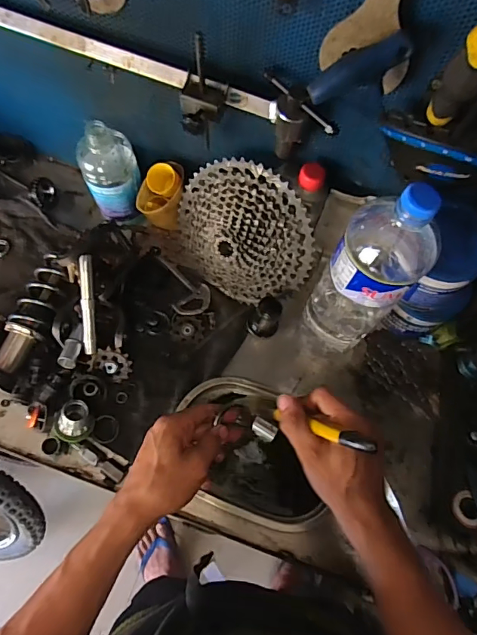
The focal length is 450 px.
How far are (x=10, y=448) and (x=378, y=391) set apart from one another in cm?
48.7

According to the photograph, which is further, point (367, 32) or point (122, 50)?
point (122, 50)

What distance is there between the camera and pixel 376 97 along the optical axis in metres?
0.399

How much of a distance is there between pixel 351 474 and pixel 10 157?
68.7cm

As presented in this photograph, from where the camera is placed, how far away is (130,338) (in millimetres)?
613

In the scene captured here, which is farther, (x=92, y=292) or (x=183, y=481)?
(x=92, y=292)

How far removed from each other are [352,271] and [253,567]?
1146 mm

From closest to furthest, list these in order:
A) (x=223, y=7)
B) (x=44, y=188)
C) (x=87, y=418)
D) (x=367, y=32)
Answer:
(x=367, y=32) → (x=223, y=7) → (x=87, y=418) → (x=44, y=188)

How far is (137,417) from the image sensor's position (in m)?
0.581

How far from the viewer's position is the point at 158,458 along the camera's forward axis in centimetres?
41.3

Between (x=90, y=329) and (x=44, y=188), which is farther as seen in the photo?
(x=44, y=188)

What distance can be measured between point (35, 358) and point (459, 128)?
21.19 inches

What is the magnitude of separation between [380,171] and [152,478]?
1.380ft

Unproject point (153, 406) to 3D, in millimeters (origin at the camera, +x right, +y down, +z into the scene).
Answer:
(-111, 117, 587)

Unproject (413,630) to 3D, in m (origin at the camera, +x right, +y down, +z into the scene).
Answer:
(0.142, 0.253, 0.362)

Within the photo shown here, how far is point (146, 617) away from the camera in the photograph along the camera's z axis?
52.2 centimetres

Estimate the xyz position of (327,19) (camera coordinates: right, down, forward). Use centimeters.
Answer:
(7.9, -26.4, 39.7)

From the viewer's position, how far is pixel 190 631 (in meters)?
0.434

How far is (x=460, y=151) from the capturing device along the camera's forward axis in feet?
1.317

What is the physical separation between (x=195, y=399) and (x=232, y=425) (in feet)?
0.349

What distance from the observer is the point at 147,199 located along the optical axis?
618 millimetres

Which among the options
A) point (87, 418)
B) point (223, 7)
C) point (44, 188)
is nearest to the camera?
point (223, 7)

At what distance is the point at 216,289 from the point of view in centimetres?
65.9
